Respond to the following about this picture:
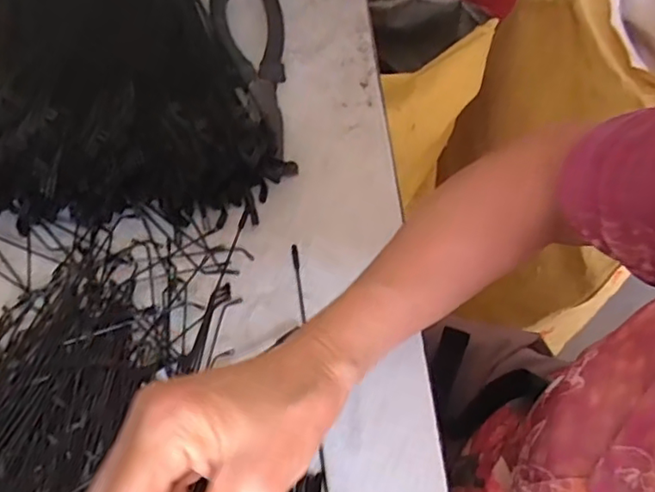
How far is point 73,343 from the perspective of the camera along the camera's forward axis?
343 mm

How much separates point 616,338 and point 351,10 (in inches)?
13.39

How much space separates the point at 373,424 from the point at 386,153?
18.7 centimetres

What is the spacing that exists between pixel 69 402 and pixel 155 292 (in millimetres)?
76

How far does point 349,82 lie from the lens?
1.493ft

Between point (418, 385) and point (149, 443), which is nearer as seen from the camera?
point (149, 443)

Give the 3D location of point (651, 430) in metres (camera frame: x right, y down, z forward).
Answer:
(0.128, 0.073, 0.229)

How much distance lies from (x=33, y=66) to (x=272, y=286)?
0.701 feet

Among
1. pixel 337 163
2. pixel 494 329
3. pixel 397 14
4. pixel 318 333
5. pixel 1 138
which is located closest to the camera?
pixel 318 333

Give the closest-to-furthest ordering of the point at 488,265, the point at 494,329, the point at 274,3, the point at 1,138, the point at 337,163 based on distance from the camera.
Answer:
the point at 488,265 → the point at 1,138 → the point at 337,163 → the point at 274,3 → the point at 494,329

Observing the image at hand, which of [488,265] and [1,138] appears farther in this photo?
[1,138]

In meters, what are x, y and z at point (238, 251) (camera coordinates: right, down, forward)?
(-0.056, 0.004, 0.383)

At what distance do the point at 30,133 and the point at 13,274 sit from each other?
0.085 meters

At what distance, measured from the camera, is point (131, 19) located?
46.6 cm

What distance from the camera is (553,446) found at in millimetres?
286

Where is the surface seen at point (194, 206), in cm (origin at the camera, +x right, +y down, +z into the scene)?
(-8.5, -2.5, 39.2)

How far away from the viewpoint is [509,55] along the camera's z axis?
0.737 metres

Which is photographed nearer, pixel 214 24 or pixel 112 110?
pixel 112 110

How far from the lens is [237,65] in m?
0.443

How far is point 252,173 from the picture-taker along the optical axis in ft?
1.277

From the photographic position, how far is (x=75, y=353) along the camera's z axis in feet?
1.115

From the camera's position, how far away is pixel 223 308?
365mm

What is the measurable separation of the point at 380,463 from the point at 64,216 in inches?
9.66
